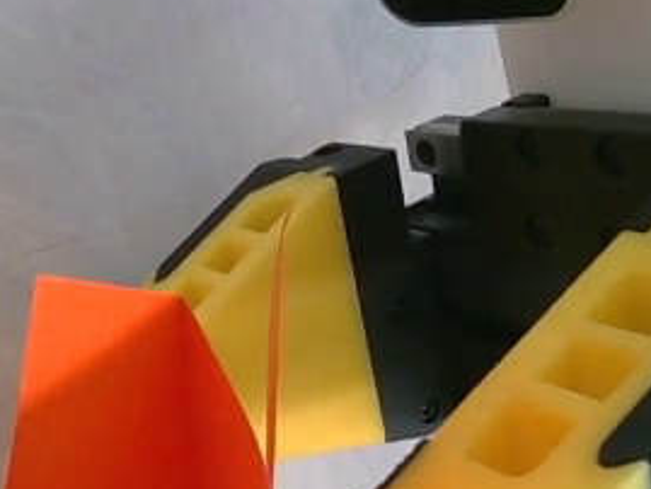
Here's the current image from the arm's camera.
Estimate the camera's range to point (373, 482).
0.265 m
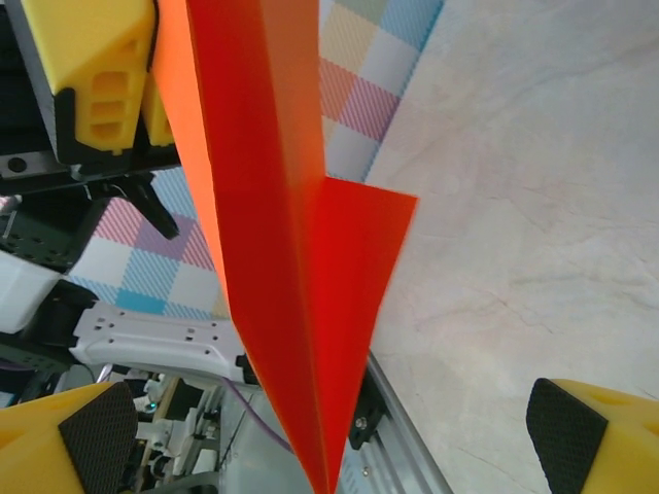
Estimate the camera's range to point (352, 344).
0.113 m
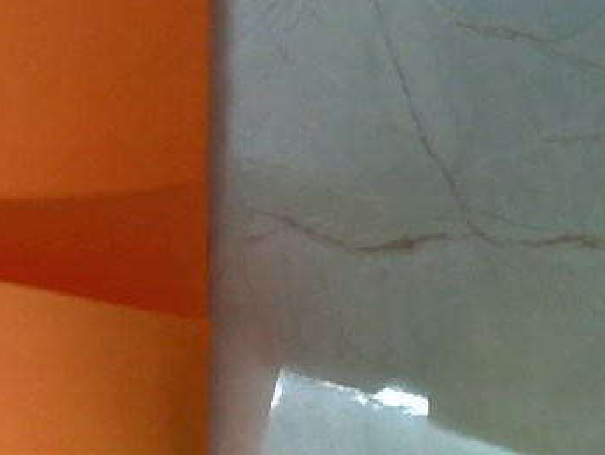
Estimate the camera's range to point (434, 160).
0.096 m
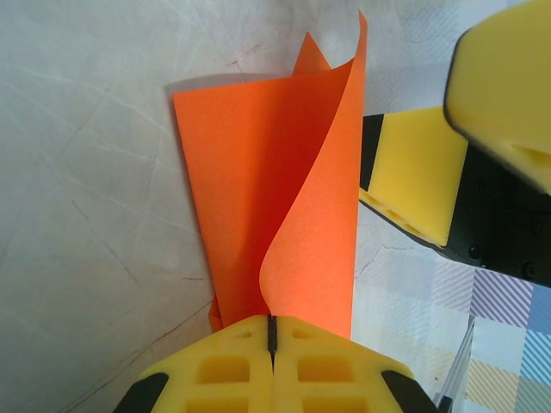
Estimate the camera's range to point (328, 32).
0.118 m
